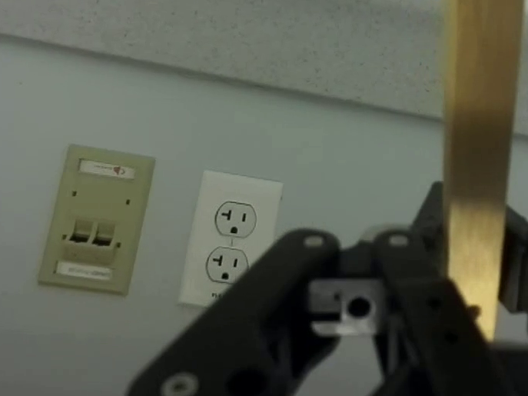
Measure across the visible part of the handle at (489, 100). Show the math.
True size: about 1.6 cm
Opposite edges: (443, 97), (515, 103)
Apparent size = sqrt((515 - 443)^2 + (103 - 97)^2) = 72 px
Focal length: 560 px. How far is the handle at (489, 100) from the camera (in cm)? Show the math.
Distance = focal length * true size / apparent size = 560 * 1.6 / 72 = 12.4 cm
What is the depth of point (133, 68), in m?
0.472
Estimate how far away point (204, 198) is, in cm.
47.2
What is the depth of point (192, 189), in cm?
47.1
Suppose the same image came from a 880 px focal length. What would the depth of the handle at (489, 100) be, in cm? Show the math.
Distance = focal length * true size / apparent size = 880 * 1.6 / 72 = 19.6 cm
